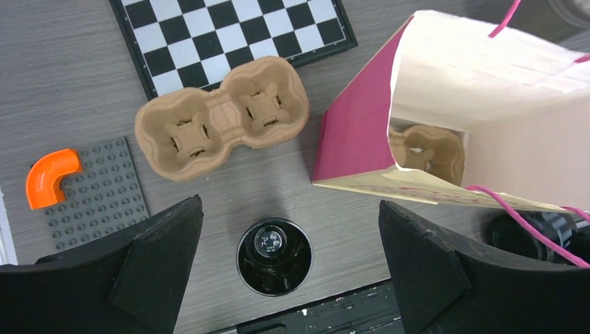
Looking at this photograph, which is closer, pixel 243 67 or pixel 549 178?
pixel 549 178

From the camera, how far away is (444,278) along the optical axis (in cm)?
8.5

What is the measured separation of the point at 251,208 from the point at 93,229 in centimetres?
21.8

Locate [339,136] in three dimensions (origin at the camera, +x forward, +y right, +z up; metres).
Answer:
(0.327, 0.048, 0.036)

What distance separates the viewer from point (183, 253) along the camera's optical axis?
12.4 centimetres

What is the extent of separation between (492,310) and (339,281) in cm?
42.1

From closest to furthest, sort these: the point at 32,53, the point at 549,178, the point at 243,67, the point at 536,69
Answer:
1. the point at 536,69
2. the point at 549,178
3. the point at 243,67
4. the point at 32,53

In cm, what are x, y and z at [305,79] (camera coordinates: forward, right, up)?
(46.6, 1.7, 13.8)

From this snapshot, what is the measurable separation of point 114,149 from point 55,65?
0.480 ft

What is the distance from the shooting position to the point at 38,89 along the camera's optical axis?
0.41 m

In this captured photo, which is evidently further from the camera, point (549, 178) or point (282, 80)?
point (282, 80)

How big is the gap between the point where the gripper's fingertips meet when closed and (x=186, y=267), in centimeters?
5.5

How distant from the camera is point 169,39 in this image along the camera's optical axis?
1.381ft

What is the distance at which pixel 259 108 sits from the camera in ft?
1.38

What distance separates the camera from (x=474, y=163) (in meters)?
0.42

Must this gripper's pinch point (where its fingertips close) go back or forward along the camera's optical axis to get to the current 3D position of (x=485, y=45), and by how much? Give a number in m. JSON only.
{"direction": "forward", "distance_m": 0.076}

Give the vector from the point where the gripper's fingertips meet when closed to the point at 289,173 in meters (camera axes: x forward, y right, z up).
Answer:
(0.307, -0.006, 0.011)

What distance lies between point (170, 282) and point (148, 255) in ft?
0.07

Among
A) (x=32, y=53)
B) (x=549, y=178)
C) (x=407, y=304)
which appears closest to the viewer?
(x=407, y=304)

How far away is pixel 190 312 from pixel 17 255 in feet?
0.81

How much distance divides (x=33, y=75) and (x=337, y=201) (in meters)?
0.47

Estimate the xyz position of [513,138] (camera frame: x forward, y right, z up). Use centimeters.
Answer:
(35.1, 25.8, 3.6)

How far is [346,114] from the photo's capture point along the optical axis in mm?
308

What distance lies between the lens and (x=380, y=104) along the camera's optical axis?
8.38 inches

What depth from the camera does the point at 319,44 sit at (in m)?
0.45

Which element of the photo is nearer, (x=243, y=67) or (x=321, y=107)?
(x=243, y=67)

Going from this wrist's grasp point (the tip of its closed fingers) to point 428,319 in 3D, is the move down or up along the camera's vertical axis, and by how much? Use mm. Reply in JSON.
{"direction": "down", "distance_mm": 30}
